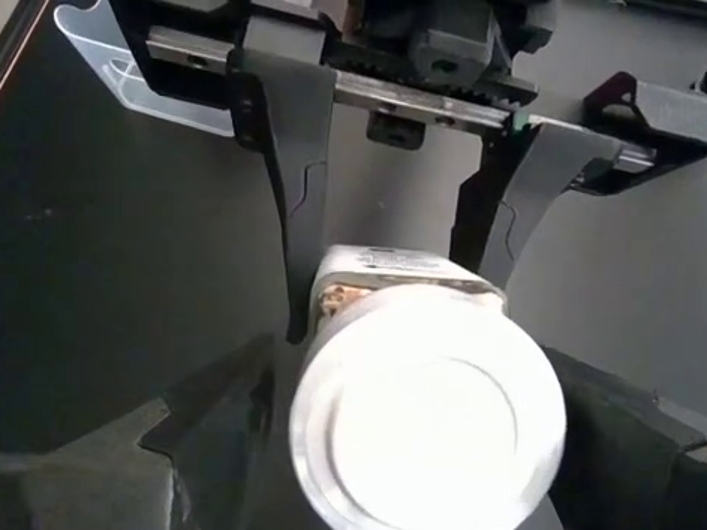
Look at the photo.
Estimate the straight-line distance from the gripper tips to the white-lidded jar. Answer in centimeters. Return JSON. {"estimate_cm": 3.9}
